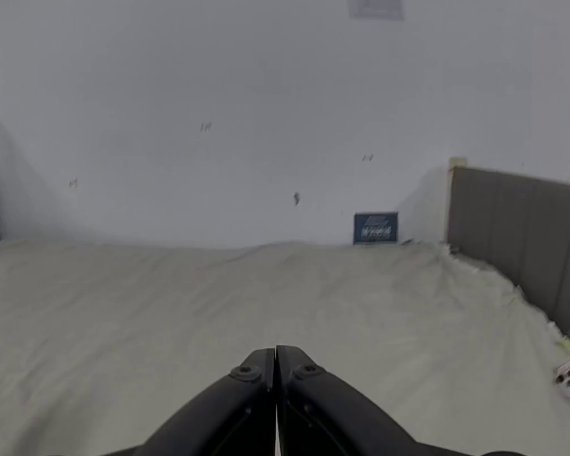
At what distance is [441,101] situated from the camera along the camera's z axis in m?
1.091

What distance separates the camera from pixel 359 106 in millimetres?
1111

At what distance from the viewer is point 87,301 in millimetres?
694

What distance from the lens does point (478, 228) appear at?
0.866 meters

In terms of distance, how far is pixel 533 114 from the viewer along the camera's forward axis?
1074mm

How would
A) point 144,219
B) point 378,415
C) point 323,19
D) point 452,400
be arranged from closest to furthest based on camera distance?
point 378,415 → point 452,400 → point 323,19 → point 144,219

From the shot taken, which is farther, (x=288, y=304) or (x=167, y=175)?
(x=167, y=175)

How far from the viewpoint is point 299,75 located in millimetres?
1090

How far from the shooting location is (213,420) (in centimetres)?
6.5

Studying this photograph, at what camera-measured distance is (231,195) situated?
3.944 feet

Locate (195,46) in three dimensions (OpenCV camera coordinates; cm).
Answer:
(-34.6, -69.4, 106.6)

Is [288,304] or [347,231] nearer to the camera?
[288,304]

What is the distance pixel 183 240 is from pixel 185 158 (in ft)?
1.077

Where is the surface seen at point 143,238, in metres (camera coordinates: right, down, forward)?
(-0.591, 0.048, 1.251)

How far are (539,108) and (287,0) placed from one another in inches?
46.69

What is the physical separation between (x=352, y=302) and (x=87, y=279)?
746 millimetres

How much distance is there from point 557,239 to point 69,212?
5.622 feet

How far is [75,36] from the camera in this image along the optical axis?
1.044 metres

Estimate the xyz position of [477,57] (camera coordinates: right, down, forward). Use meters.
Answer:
(0.800, -0.693, 1.035)

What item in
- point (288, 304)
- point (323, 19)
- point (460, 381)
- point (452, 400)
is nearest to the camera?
point (452, 400)

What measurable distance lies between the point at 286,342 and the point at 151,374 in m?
0.250

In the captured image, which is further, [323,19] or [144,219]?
[144,219]

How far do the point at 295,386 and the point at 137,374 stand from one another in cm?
50.4
